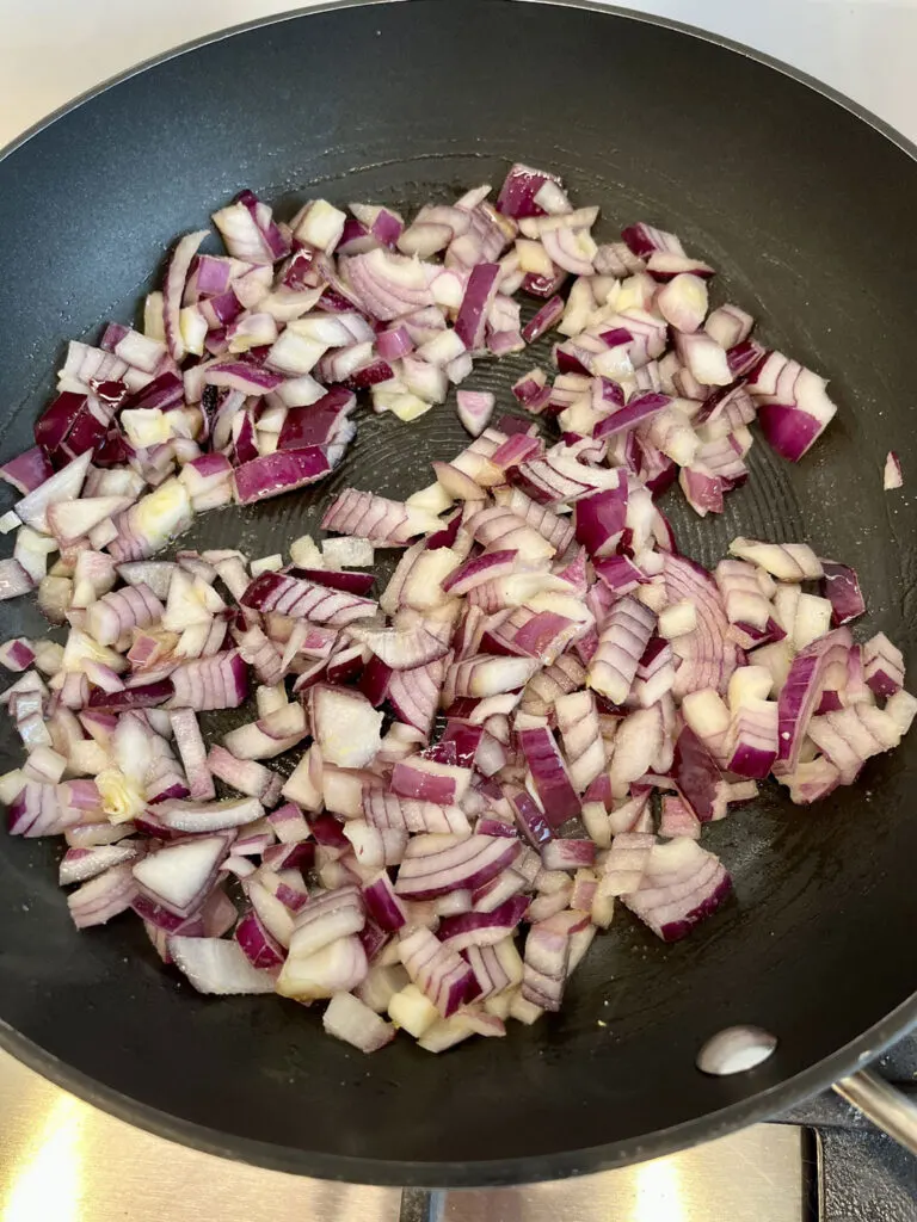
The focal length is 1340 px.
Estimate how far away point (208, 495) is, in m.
0.40
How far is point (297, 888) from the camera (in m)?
0.35
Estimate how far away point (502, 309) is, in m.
0.43
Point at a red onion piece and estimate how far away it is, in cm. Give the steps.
Position in the image: (678, 888)
Edge pixels: (646, 924), (711, 853)
Size in the image = √((711 − 646)² + (924 − 853)²) = 96 px
Actual size ≈ 2.5 cm
Depth = focal length × actual size / size in the image = 1340 × 2.5 / 96 = 34.9 cm
